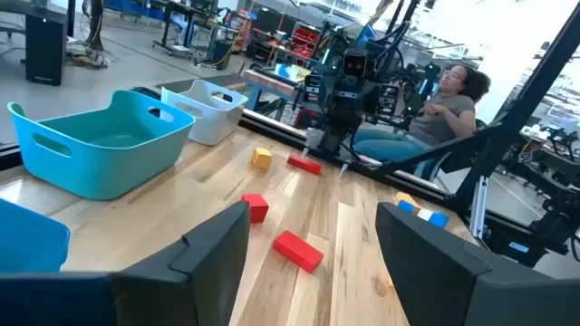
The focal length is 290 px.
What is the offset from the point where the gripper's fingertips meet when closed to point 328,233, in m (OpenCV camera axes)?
(0.046, 0.085, 0.342)

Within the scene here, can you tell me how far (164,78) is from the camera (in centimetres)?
383.1

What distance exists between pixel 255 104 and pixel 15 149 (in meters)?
1.60

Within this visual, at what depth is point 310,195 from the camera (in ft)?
1.79

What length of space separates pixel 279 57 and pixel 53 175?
410.6 cm

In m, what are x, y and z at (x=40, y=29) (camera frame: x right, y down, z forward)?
(-2.117, -1.149, 2.445)

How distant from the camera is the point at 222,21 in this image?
4236 millimetres

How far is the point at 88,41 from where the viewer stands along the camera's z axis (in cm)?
369.7

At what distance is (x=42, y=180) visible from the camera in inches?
13.31

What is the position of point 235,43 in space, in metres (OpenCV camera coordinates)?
(-0.818, -1.771, 4.213)

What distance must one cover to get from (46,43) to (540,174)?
3.45 metres

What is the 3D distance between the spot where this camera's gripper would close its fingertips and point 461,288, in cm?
5.4

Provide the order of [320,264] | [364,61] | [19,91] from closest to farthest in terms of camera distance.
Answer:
[320,264]
[364,61]
[19,91]

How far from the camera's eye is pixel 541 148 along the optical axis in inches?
34.34

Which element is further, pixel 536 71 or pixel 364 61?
pixel 536 71

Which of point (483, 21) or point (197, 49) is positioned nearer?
point (483, 21)

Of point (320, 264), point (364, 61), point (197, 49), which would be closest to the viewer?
point (320, 264)

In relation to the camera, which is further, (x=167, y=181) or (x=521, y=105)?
(x=521, y=105)

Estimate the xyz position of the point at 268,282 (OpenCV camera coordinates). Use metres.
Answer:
(-0.025, 0.127, 0.320)

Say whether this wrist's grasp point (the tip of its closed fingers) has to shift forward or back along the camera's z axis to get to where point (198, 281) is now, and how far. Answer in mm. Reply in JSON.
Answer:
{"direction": "back", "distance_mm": 49}

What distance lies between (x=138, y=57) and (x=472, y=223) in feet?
15.60

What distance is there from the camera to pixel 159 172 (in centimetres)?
43.8

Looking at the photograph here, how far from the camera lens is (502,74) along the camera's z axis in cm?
361.4

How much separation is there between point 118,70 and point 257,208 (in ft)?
13.02

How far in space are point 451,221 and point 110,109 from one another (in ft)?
2.38

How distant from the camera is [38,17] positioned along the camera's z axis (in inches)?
94.80

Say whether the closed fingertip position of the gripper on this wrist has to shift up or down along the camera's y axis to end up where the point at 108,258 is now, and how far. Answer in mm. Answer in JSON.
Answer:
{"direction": "down", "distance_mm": 69}
